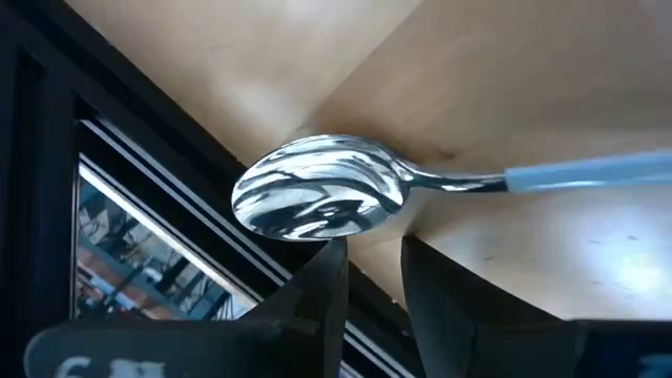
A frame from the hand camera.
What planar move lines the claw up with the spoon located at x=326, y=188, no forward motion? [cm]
1.3 left and 2.6 up

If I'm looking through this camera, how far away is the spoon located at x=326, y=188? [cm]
8.7

